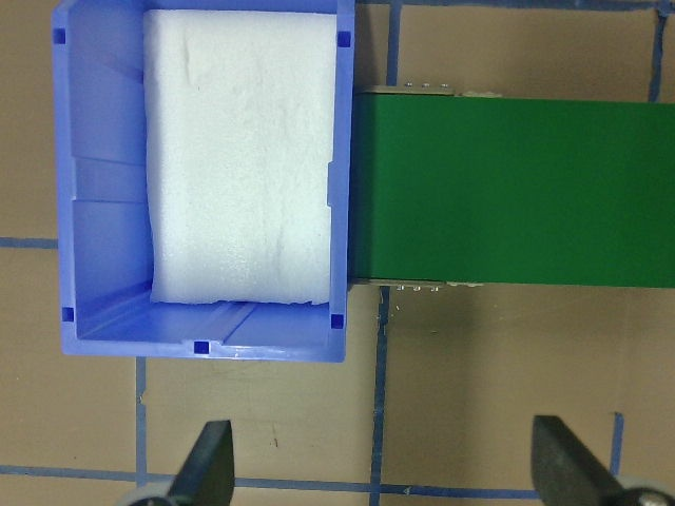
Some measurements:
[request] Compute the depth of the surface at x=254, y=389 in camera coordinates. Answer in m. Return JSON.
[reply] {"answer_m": 0.492}
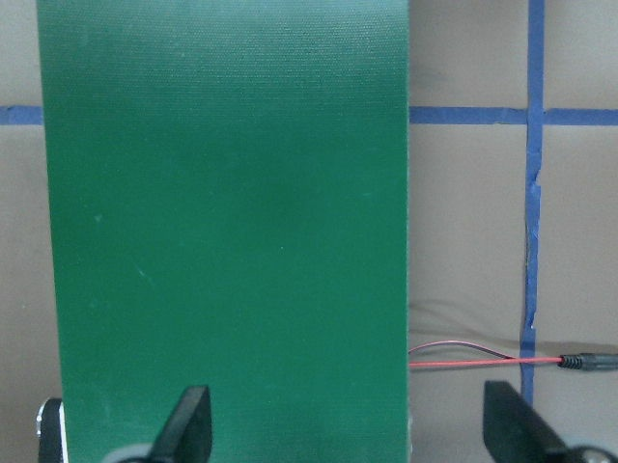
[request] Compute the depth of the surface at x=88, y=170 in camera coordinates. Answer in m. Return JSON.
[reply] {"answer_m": 0.181}
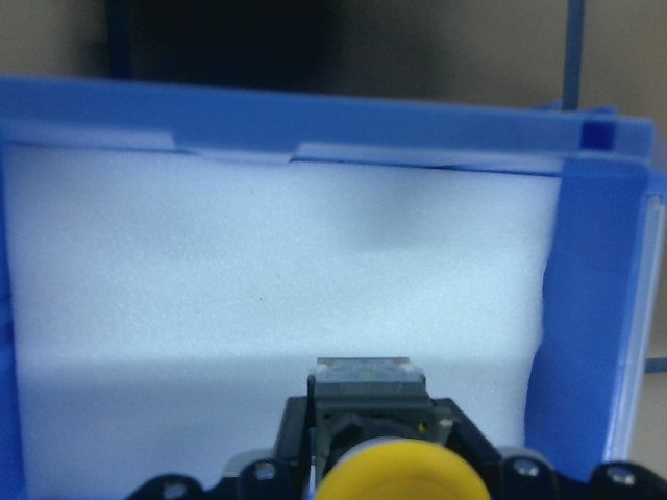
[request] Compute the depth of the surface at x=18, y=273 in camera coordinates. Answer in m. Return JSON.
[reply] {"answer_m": 0.228}
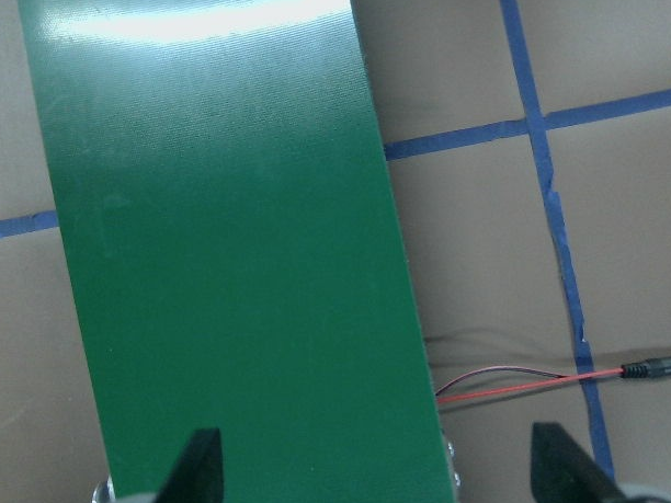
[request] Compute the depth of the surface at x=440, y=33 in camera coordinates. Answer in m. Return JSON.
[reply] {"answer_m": 0.300}
